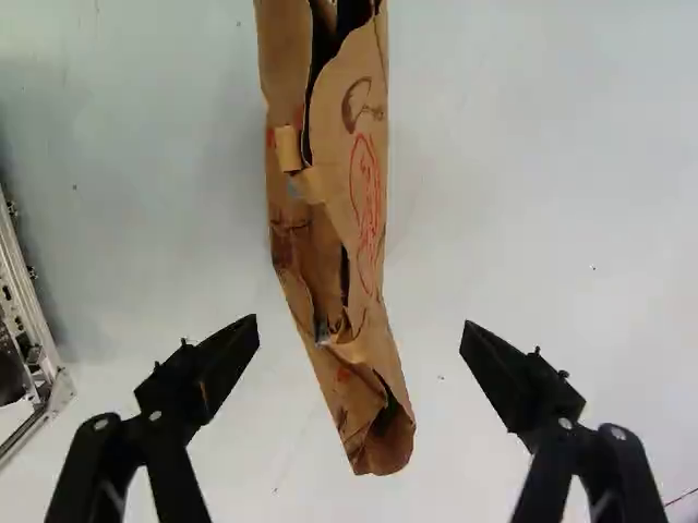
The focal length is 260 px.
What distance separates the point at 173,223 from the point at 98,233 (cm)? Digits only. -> 11.9
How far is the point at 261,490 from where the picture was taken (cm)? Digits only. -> 69.0
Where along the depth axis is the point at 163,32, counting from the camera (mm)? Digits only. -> 351
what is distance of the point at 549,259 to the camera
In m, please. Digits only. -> 0.616
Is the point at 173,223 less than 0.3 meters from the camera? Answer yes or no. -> no
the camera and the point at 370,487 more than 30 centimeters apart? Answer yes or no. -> yes
